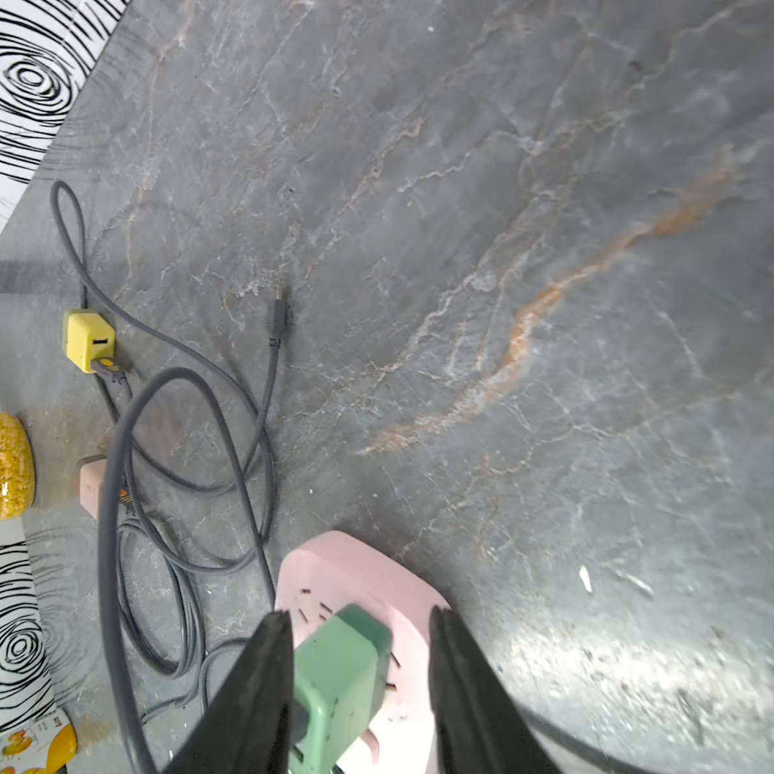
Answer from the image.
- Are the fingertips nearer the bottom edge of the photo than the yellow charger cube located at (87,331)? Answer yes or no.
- Yes.
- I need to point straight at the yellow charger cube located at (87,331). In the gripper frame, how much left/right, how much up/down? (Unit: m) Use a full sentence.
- Move the gripper 0.237 m to the left and 0.039 m down.
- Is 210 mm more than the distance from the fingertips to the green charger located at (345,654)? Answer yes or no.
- yes
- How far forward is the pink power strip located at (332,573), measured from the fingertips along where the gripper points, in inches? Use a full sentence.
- The fingertips would draw level with the pink power strip located at (332,573) after a forward move of 3.3 in.
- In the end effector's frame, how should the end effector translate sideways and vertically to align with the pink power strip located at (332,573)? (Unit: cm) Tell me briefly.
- It's 1.5 cm to the left and 7.7 cm down.
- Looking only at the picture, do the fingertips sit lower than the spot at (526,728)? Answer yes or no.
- No.
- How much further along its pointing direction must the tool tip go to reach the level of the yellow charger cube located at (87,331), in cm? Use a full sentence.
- Along the gripper's pointing direction, the yellow charger cube located at (87,331) lies ahead of the fingertips by 28.5 cm.
